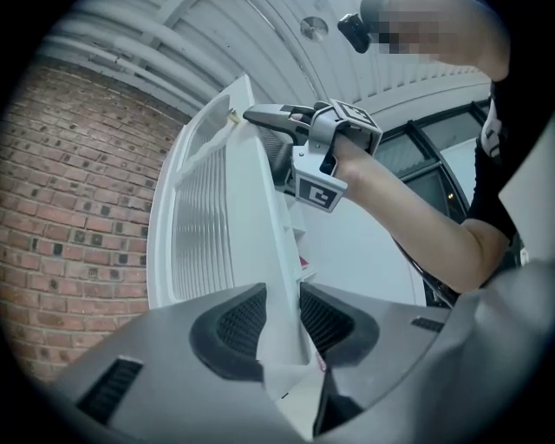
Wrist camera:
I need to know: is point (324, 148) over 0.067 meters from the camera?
yes
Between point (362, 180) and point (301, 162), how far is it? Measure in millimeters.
Approximately 70 millimeters.
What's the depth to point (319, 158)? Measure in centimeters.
12.2 centimeters, roughly.
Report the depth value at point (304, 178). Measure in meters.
The depth is 0.124 meters.
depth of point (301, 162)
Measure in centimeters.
Close to 12.3 centimeters.
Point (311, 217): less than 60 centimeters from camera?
no
